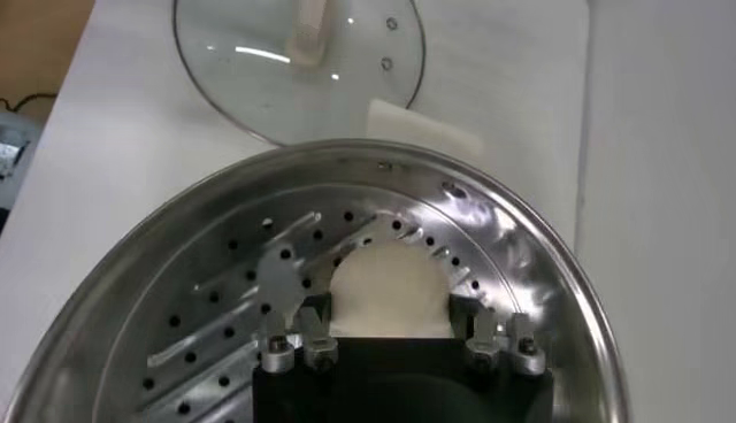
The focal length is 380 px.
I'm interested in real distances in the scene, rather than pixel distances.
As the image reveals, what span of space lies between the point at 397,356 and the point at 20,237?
0.371m

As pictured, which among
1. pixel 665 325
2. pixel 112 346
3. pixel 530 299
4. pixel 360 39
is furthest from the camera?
pixel 665 325

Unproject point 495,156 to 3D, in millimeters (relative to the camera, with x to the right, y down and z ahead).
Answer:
(153, -70, 467)

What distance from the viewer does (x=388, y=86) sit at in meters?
0.434

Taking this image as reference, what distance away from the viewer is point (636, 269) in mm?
490

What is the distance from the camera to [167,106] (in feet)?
1.248

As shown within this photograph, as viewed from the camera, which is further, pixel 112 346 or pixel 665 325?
pixel 665 325

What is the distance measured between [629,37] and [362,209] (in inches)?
21.88

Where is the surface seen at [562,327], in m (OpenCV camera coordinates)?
(0.113, 0.068, 0.223)

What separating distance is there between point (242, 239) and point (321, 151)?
89mm

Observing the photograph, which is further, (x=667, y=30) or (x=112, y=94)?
(x=667, y=30)

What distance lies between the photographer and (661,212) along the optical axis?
0.516m

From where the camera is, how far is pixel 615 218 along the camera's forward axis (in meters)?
0.494

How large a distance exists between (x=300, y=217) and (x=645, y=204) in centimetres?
49.8

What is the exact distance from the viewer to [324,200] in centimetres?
25.3

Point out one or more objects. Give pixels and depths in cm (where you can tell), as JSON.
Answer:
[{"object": "baozi", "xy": [390, 294]}, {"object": "tray", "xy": [220, 312], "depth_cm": 22.8}]

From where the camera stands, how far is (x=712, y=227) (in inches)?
20.81

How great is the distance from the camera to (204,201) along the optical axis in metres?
0.175
